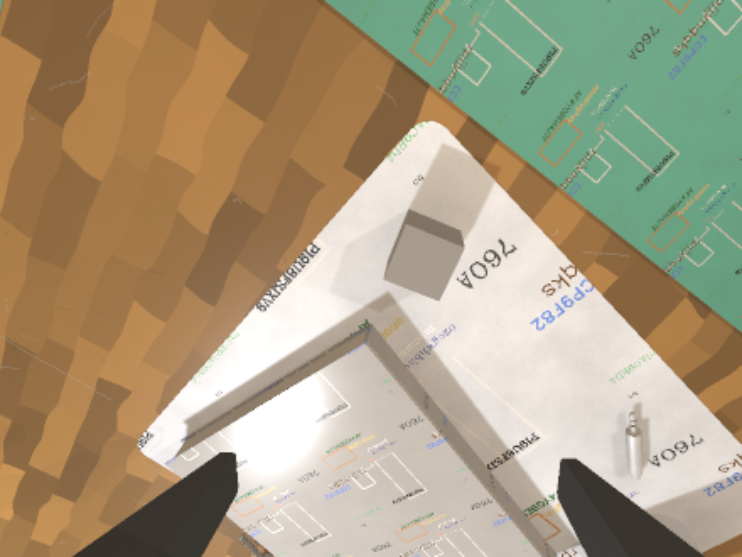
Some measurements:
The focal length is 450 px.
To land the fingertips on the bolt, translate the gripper 10.6 centimetres left, 19.0 centimetres down and 19.9 centimetres forward.
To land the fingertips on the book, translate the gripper 1.7 centimetres left, 11.6 centimetres down and 16.2 centimetres forward.
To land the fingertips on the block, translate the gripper 1.0 centimetres right, 3.4 centimetres up and 11.9 centimetres forward.
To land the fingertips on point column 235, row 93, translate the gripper 7.3 centimetres left, 10.3 centimetres up and 13.5 centimetres forward.
